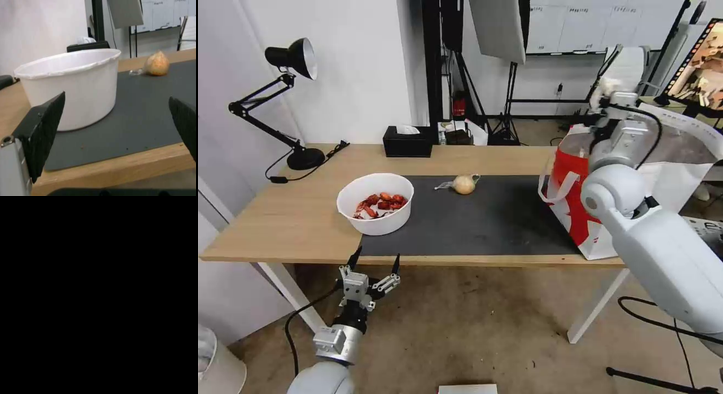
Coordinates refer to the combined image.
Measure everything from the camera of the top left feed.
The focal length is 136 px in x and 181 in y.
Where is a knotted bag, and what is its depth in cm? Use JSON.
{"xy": [156, 64], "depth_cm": 44.8}
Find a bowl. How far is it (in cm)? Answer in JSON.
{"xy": [70, 83], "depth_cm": 21.4}
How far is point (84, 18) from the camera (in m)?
0.737
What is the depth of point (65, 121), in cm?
24.2
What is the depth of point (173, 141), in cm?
20.2
